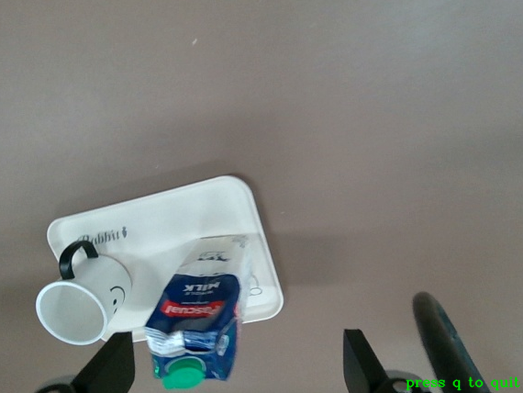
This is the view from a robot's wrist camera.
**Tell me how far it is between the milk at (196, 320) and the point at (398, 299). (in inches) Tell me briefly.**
My estimate is 12.4 inches.

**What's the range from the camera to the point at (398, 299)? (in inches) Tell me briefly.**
Maybe 19.5 inches.

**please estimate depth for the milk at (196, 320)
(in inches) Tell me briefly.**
It's about 12.1 inches away.

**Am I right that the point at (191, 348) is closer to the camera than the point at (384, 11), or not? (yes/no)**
Yes.

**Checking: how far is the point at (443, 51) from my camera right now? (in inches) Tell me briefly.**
Looks like 15.3 inches.

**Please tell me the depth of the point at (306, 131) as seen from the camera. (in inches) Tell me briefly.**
Roughly 17.1 inches from the viewpoint.

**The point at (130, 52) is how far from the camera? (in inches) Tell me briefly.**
Approximately 16.7 inches.

